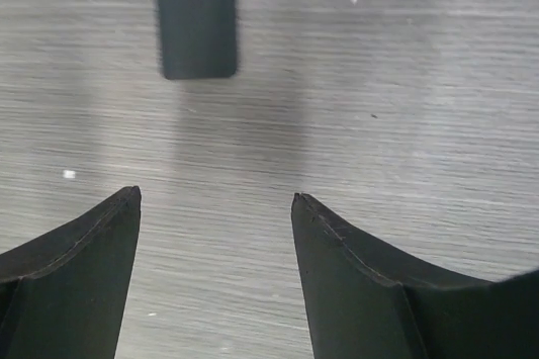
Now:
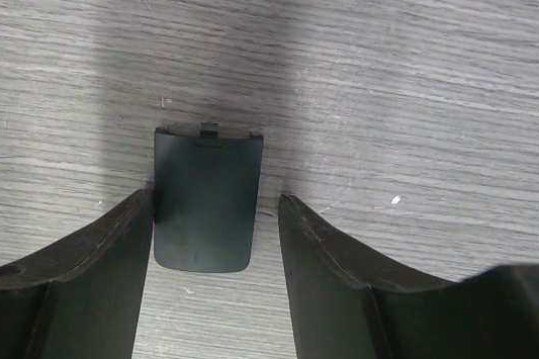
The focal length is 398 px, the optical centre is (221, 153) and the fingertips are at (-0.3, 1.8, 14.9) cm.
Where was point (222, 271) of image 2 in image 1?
[214, 74]
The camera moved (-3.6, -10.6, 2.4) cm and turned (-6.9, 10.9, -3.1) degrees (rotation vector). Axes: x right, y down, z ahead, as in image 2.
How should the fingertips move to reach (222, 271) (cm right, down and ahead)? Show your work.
Match in image 1: (214, 74)
Lens distortion: small
Corrected for the turn = (214, 74) rotated by (6.9, -10.9, 3.1) degrees = (141, 18)
Shift in y = 18 - 271 = -253 px
Pixels from centre = 18 - 153 = -135 px
Depth = (focal length * move down - pixels from centre * move ahead) / shift = (398 * (-10.6) - (-135) * 2.4) / (-253) = (-4218.8 - (-324)) / (-253) = -3894.8 / (-253) = 15.4 cm
Right of the camera = (x - centre x) * depth / focal length = (222 - 221) * 15.4 / 398 = 0.0 cm
Down from the camera = (y - centre y) * depth / focal length = (271 - 153) * 15.4 / 398 = 4.6 cm
Offset = (right, down, depth) - fingertips = (0.0, 4.6, 15.4) - (-0.3, 1.8, 14.9) = (0.3, 2.8, 0.5) cm
If I closed now, would that point be between the fingertips? no
